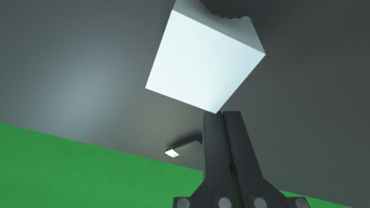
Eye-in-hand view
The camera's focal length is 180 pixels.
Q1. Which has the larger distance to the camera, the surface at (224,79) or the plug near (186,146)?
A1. The plug near (186,146).

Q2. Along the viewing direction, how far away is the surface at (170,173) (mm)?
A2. Approx. 451mm.

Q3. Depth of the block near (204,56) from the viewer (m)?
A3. Approx. 0.07m.

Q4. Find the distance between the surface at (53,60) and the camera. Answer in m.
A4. Approx. 0.13m.

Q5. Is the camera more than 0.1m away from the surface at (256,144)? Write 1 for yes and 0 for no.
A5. 1

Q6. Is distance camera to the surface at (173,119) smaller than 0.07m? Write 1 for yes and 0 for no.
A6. 0

